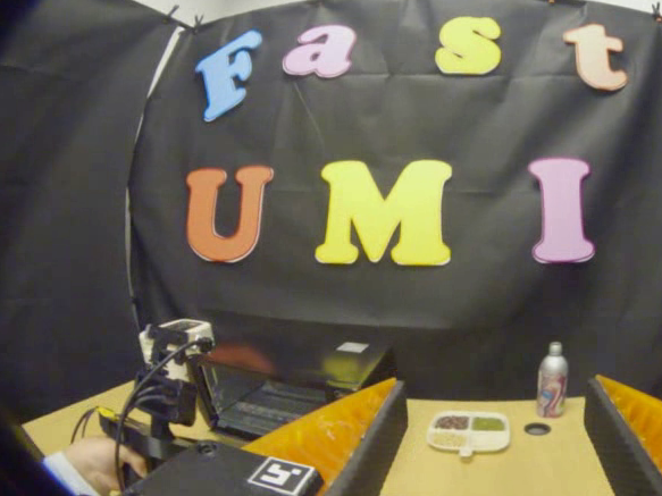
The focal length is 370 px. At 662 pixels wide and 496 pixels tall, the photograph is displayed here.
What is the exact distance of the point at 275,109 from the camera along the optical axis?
1.01 metres

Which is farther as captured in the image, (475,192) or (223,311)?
(223,311)

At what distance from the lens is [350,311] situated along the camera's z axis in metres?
0.95

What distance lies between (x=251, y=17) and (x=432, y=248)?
1.11 metres

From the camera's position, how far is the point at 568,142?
73.5cm

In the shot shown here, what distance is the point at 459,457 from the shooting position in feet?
1.72

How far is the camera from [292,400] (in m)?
0.74

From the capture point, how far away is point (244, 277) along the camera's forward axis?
1.05 metres

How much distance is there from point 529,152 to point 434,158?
0.795 ft

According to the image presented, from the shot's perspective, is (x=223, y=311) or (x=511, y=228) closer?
(x=511, y=228)

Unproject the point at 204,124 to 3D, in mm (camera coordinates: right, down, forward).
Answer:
(-448, -422, 1079)

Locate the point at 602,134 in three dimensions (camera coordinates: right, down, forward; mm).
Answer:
(650, -339, 688)

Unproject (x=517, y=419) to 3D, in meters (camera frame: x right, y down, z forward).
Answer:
(0.348, 0.418, 0.616)

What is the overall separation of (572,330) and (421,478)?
22.67 inches

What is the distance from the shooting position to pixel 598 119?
695 mm

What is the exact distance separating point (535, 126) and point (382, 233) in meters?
0.50

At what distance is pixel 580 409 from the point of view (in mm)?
585

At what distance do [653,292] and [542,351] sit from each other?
0.35 m

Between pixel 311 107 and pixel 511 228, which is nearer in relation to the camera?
pixel 511 228

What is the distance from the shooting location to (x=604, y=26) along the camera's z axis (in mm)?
674

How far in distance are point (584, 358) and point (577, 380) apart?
0.252ft
